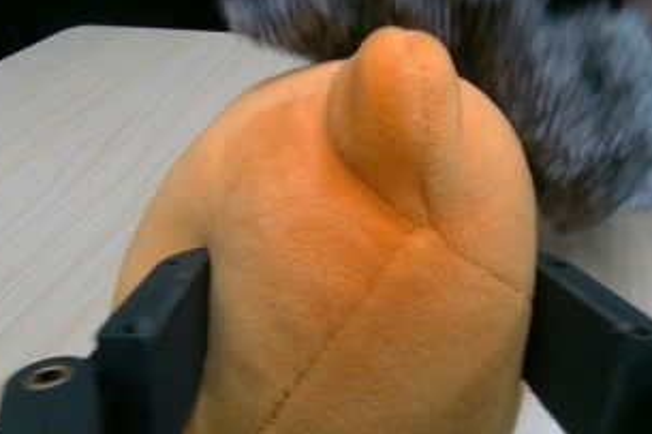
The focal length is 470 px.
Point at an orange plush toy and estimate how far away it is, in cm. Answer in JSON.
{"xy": [347, 302], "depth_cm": 7.4}
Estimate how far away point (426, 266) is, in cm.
7.4
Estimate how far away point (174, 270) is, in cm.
8.1
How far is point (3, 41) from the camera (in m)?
1.35
